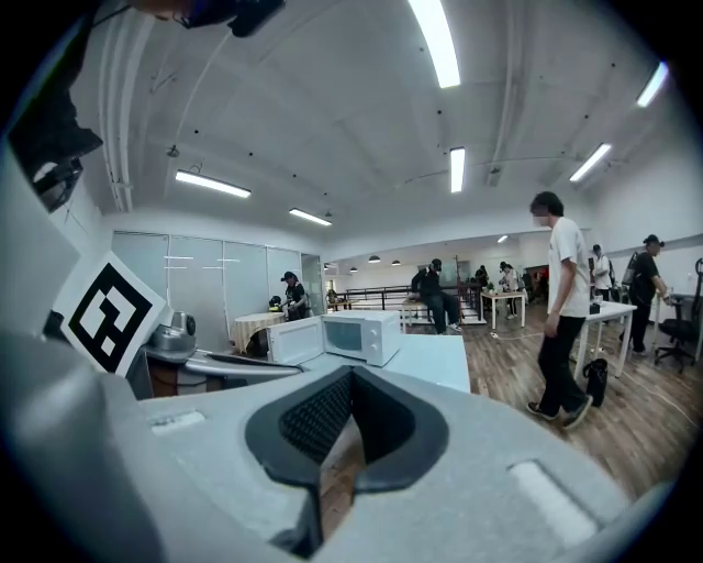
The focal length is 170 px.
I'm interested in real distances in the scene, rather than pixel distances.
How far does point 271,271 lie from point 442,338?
389.4 cm

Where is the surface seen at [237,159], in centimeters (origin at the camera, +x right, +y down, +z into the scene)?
(-212.6, -225.1, 222.8)

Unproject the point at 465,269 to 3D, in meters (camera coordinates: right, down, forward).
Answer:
(3.664, -0.449, 4.891)

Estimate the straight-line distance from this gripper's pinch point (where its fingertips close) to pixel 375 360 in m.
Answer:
0.765

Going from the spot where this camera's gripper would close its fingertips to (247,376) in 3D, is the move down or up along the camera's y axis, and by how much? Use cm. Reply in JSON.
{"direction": "down", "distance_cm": 2.2}

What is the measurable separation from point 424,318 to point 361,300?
198.8cm

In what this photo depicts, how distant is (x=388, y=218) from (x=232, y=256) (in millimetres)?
3905

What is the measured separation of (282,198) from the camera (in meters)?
3.766

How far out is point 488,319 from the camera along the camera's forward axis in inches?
138.00

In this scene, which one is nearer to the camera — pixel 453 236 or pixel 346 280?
pixel 453 236

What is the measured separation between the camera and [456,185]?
234.5 centimetres

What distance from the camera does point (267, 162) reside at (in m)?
2.527

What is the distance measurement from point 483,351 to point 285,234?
196.78 inches

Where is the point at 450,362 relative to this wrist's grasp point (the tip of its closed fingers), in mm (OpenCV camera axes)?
(510, 359, 641)

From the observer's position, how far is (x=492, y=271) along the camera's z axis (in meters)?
4.443

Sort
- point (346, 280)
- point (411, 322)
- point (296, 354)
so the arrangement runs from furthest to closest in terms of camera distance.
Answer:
point (346, 280)
point (411, 322)
point (296, 354)

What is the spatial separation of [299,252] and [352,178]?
2441 millimetres

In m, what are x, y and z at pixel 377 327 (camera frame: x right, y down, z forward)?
(0.110, 0.212, 0.783)

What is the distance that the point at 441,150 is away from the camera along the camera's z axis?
239.0 cm

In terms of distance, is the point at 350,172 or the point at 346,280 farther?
the point at 346,280

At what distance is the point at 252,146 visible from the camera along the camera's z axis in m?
2.079

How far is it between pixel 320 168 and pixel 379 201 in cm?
194.3

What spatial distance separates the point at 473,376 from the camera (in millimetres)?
1531

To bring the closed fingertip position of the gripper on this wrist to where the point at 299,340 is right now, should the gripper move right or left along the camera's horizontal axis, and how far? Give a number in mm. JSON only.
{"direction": "left", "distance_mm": 309}

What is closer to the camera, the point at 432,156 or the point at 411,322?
the point at 432,156

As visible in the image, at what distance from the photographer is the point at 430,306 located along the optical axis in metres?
2.852

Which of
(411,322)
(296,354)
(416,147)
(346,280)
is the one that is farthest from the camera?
(346,280)
